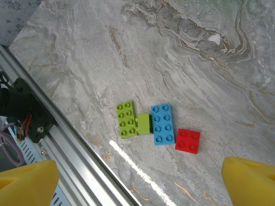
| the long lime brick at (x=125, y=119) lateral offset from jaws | 2.2 cm to the left |
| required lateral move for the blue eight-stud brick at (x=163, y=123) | Right |
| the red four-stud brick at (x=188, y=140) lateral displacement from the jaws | 7.3 cm to the right |
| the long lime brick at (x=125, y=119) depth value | 30.0 cm |
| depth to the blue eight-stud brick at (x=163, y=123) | 26.4 cm |
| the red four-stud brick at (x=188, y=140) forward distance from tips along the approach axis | 12.7 cm |
